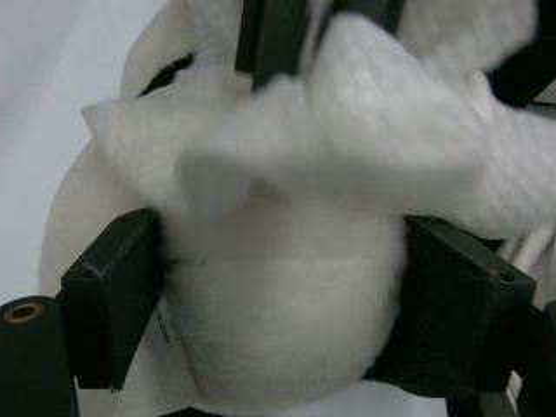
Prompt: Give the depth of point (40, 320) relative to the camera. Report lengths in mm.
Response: 59

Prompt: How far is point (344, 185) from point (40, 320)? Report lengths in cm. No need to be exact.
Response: 6

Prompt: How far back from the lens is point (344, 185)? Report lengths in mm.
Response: 84

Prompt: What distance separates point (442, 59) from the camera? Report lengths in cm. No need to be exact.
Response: 9

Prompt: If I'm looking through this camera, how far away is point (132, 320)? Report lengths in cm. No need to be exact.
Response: 8

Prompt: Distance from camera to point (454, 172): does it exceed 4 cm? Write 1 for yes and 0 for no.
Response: 1

